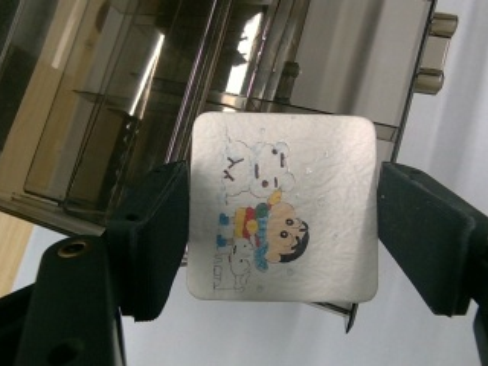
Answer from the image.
[INFO] the square cartoon card observed depth: 0.099 m.
[INFO] the square cartoon card width: 0.056 m.
